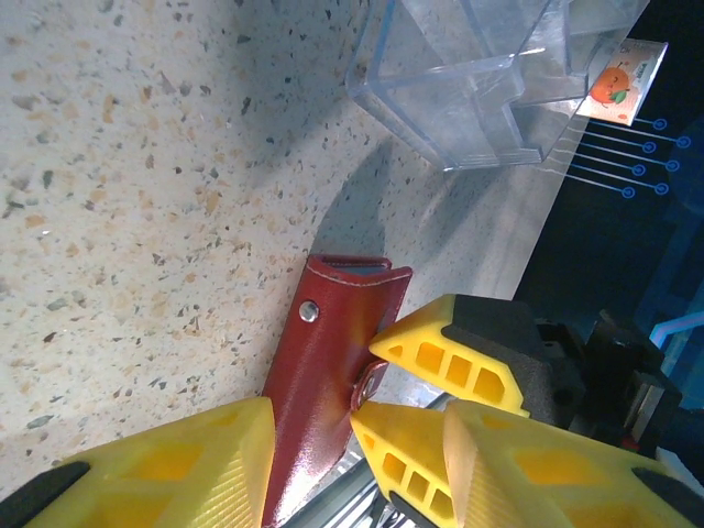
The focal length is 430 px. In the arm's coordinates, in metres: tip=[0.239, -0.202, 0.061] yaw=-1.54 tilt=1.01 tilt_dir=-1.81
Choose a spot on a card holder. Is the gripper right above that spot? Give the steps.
Card holder: at (326, 363)
Going straight down, the gripper lands at: (197, 321)
Offset right in the picture: about 0.029 m
Offset up in the picture: about -0.037 m
Picture right, in the arm's axes = (cos(yaw), sin(yaw)) = (cos(-1.54), sin(-1.54)) = (0.031, -1.000)
Picture up, in the arm's axes = (-sin(yaw), cos(yaw)) = (1.000, 0.031)
Move = offset right * picture right + offset up * picture up = 0.029 * (0.031, -1.000) + (-0.037) * (1.000, 0.031) = (-0.036, -0.030) m
Goal = tip + move = (0.239, -0.202) + (-0.036, -0.030) = (0.203, -0.232) m
Length of the move = sqrt((-0.036)^2 + (-0.030)^2) = 0.047 m
Lined up (within 0.02 m)? 0.047 >= 0.02, so no
